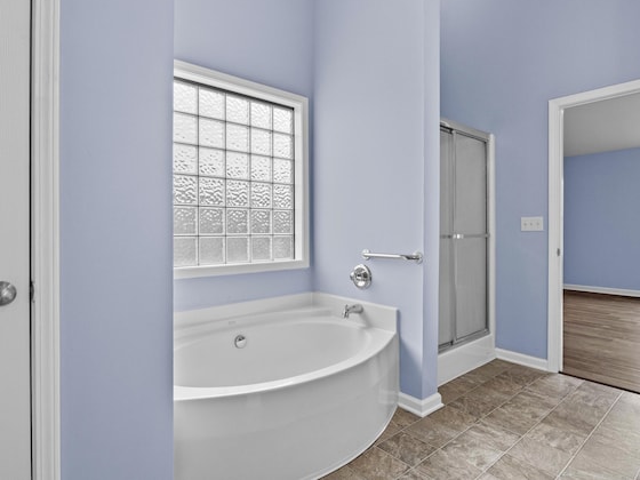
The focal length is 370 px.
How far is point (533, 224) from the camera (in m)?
2.88
